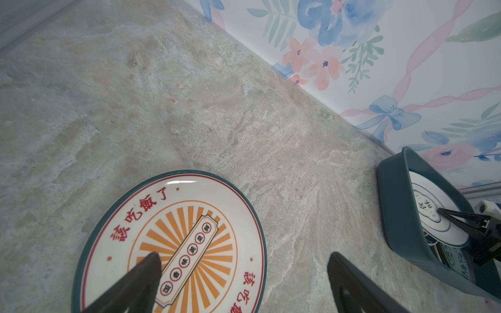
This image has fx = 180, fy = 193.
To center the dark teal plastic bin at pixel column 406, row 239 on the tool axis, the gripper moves 303 mm to the right and 189 mm down.
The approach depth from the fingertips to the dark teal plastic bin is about 170 mm.
